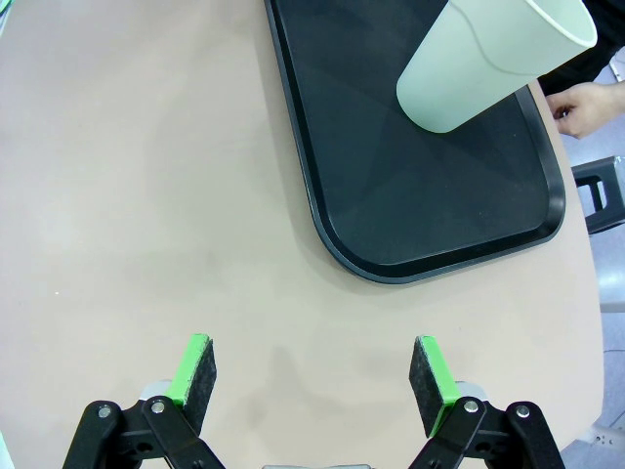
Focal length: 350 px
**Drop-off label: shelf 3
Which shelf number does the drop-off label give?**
The label gives shelf 3.

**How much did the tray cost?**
I can't tell the tray's price from a photo.

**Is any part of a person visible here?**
Yes, a hand.

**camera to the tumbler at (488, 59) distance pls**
6.7 inches

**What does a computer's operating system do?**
It manages the computer's hardware and lets other programs run on it.

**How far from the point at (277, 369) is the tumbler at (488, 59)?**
9.6 inches

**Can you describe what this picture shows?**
A pale green cup sits on a black tray on a beige table, with two green-tipped gripper fingers at the bottom and a person's hand at the right.

